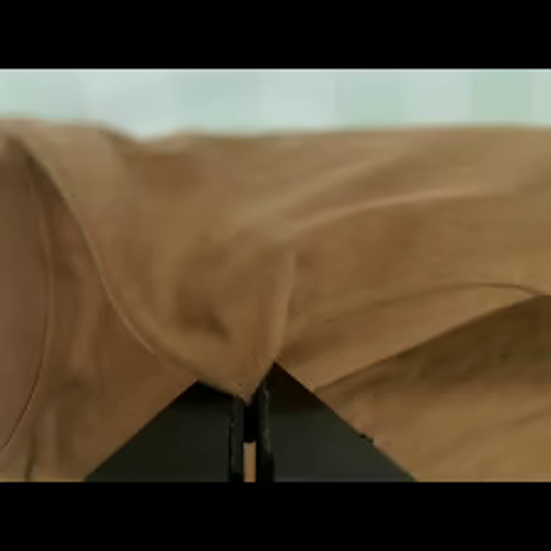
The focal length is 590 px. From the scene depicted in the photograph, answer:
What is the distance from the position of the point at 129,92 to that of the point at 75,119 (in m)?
0.03

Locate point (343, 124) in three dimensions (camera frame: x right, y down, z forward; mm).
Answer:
(43, -80, 293)

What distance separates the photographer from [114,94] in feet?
0.84

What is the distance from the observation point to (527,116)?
32.6 cm

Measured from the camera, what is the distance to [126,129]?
262mm

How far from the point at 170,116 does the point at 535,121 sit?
203 mm

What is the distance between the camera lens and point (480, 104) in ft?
1.03

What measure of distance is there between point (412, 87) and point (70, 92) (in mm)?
167

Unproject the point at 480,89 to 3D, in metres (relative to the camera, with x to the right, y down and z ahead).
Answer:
(0.119, -0.104, 0.314)

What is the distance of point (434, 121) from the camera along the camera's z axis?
1.009 ft

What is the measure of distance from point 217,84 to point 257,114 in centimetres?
2.3

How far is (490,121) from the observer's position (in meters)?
0.32

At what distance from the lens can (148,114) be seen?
26.4 cm

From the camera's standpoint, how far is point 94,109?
0.840 ft

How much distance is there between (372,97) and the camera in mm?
295

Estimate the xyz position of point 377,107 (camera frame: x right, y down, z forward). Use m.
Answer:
(0.061, -0.090, 0.297)
